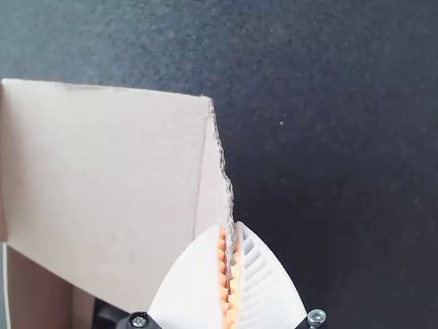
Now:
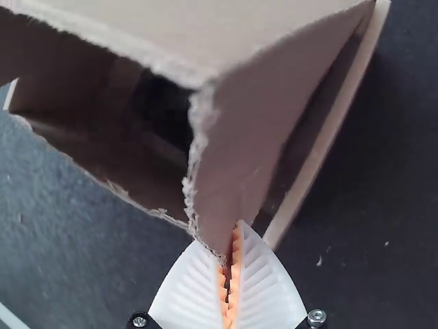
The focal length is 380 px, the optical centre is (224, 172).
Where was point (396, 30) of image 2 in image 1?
hidden
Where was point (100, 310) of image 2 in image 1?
out of view
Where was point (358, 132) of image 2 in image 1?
out of view
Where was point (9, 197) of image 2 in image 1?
out of view
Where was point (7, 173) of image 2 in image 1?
out of view
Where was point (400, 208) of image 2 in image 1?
out of view
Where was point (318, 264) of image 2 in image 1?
out of view
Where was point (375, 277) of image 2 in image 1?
out of view
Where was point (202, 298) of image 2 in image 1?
moved
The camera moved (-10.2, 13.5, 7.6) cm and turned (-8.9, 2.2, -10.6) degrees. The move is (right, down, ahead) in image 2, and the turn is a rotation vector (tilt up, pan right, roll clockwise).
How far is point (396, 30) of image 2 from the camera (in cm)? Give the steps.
In image 1: hidden, so can't triangulate
Depth ≈ 20.3 cm
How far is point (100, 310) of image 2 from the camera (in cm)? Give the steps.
In image 1: out of view, so can't triangulate
Depth ≈ 28.2 cm
